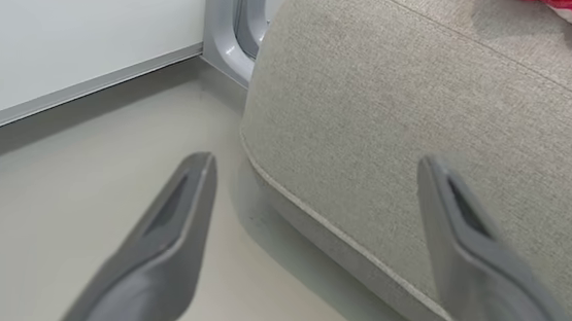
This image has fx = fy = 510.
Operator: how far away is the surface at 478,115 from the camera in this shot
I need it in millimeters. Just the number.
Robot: 340
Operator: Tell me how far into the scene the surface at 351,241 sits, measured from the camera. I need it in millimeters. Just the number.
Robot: 461
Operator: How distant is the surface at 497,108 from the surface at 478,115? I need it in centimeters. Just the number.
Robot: 1.3
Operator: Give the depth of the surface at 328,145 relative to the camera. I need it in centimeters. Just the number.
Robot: 42.7
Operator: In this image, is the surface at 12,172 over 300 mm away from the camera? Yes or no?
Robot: yes
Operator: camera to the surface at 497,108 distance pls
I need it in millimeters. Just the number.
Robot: 334
